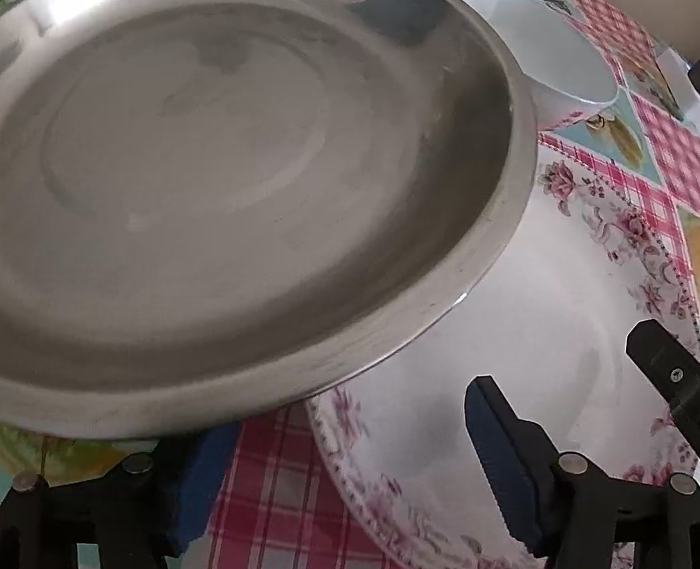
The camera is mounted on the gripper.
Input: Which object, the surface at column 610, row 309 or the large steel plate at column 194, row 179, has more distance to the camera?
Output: The surface at column 610, row 309.
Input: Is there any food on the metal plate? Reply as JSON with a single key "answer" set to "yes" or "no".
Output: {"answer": "no"}
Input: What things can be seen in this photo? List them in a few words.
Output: Metal plate, floral plate, white bowl or cup, patterned tablecloth, black gripper parts
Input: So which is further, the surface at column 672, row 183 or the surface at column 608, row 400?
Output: The surface at column 672, row 183.
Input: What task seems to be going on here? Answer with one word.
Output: Stacking
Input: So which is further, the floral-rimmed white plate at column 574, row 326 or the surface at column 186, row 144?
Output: The floral-rimmed white plate at column 574, row 326.
